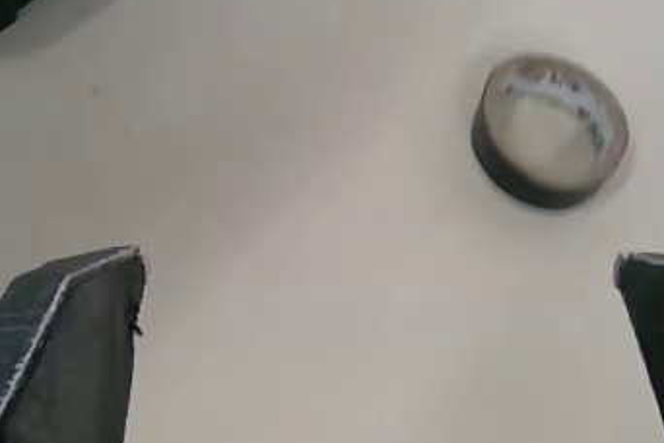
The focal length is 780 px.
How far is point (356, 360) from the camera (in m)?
0.239
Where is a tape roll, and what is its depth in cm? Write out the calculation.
Location: (550, 136)
Opposite edges: (483, 99), (616, 166)
Size in the image = √((616 - 483)² + (166 - 99)²) = 149 px
Physical size ≈ 5.1 cm
Distance from the camera = focal length · physical size / size in the image = 780 · 5.1 / 149 = 26.7 cm
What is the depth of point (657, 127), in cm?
28.7
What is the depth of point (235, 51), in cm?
28.3
